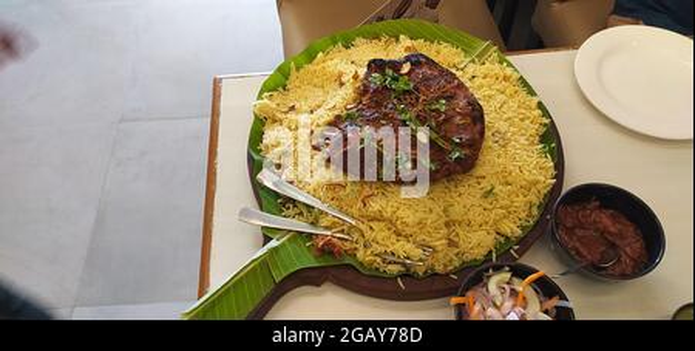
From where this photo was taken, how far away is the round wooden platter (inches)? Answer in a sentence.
That's 25.9 inches.
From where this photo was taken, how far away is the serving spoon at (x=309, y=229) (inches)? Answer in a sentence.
That's 26.7 inches.
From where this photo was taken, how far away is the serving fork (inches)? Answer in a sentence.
That's 27.0 inches.
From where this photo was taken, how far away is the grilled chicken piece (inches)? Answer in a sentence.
That's 28.2 inches.
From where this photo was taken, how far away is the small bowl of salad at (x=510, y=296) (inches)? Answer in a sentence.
That's 23.8 inches.
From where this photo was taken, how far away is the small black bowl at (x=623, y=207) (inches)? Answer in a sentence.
That's 25.7 inches.
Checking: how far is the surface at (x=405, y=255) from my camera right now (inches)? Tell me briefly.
Estimated at 26.0 inches.
